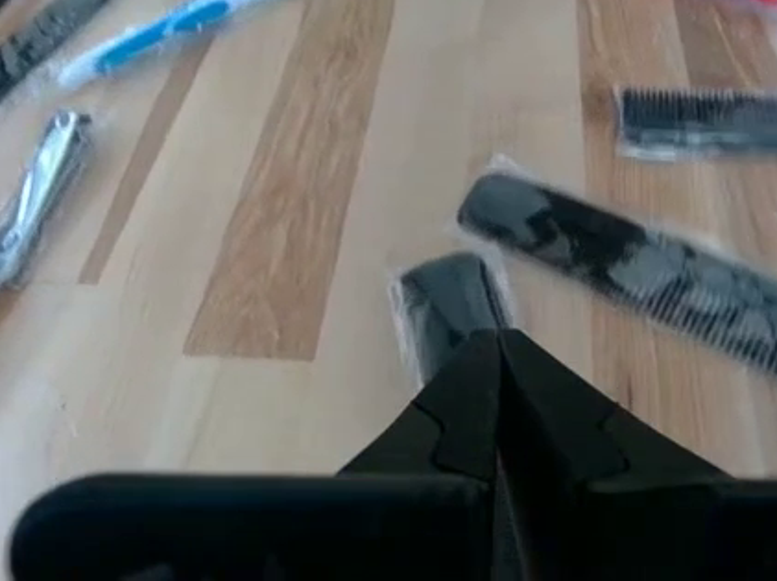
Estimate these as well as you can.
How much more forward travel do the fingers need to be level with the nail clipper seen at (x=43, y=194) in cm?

13.8

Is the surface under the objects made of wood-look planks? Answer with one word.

Yes

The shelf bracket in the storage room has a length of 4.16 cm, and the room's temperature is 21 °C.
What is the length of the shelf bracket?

The shelf bracket is 4.16 cm long.

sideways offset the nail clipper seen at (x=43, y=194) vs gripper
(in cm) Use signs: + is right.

-17.2

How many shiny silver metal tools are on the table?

Just one

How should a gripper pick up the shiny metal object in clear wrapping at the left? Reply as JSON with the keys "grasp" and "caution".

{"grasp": "close the fingers across its narrow width, near the middle", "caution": "the loose plastic wrapping may slip, so grip the solid body firmly"}

